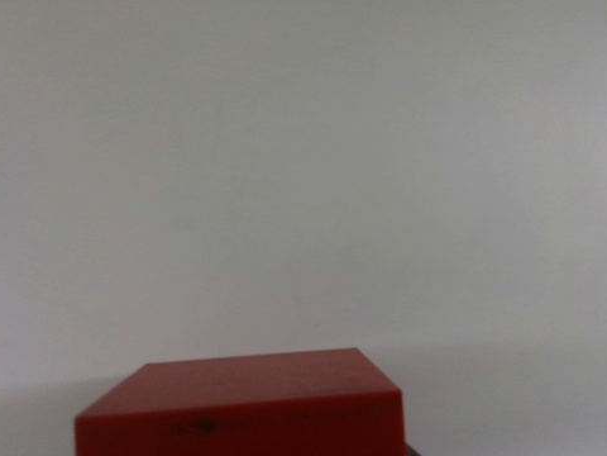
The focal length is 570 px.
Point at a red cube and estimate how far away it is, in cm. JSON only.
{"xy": [243, 404], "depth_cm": 10.4}
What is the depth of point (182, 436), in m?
0.10
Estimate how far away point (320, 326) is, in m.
0.17
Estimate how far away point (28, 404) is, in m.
0.17
